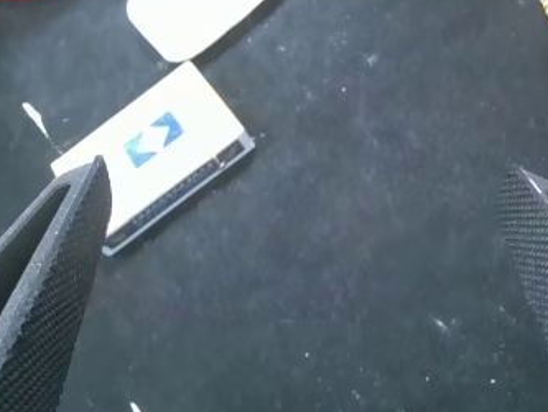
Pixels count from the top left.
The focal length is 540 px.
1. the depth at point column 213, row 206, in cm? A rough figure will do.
27 centimetres
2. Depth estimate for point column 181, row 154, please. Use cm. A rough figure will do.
27 centimetres
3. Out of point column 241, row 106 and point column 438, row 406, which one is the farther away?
Point column 241, row 106
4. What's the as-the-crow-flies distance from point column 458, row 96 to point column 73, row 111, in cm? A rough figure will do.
23 centimetres
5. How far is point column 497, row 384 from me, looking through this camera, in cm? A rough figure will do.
20 centimetres
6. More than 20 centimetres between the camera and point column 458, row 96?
Yes
